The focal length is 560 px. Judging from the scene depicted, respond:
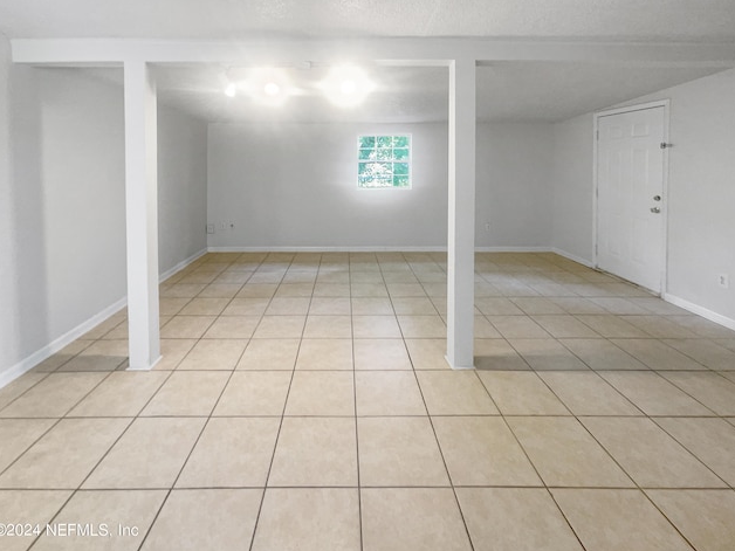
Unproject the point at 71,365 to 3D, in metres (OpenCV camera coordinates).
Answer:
(-1.93, 0.59, 3.66)

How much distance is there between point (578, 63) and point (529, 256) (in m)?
5.23

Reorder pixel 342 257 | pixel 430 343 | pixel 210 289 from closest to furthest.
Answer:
pixel 430 343
pixel 210 289
pixel 342 257

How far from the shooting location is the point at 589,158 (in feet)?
24.3

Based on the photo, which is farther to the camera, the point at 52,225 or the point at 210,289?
the point at 210,289

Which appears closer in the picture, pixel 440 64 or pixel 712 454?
pixel 712 454

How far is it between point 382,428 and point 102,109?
366 centimetres

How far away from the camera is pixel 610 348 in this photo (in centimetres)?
404

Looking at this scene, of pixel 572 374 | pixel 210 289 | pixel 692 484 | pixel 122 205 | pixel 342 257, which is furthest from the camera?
pixel 342 257

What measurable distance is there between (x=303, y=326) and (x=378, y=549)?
2.90 meters

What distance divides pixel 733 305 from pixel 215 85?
4907mm

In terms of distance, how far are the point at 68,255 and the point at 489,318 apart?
3426mm

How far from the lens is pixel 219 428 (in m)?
2.72

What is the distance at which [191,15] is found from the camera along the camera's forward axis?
300 centimetres

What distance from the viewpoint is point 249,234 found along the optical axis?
907 centimetres

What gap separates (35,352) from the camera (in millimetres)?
3668

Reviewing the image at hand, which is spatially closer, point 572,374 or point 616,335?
point 572,374

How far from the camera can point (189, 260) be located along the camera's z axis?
782 centimetres

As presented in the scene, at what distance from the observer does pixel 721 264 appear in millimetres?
4684

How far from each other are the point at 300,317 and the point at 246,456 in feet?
8.31

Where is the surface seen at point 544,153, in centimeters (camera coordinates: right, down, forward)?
(282, -194, 890)

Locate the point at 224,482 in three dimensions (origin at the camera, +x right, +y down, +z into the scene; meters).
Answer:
(-0.57, 0.82, 2.23)

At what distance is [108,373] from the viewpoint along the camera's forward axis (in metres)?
3.51
